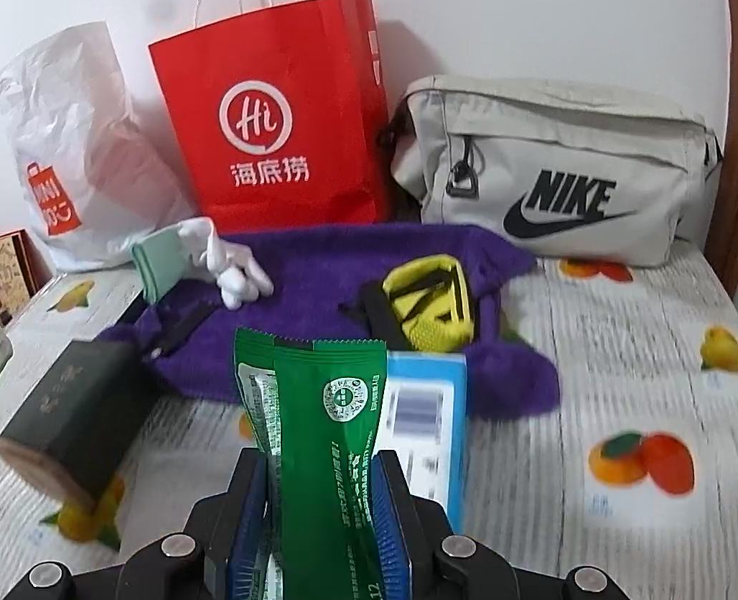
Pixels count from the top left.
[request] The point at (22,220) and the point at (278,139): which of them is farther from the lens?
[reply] the point at (22,220)
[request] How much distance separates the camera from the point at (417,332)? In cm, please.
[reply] 32.3 cm
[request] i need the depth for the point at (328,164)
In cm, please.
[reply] 45.7 cm
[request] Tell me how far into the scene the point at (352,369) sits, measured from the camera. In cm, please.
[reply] 14.5 cm
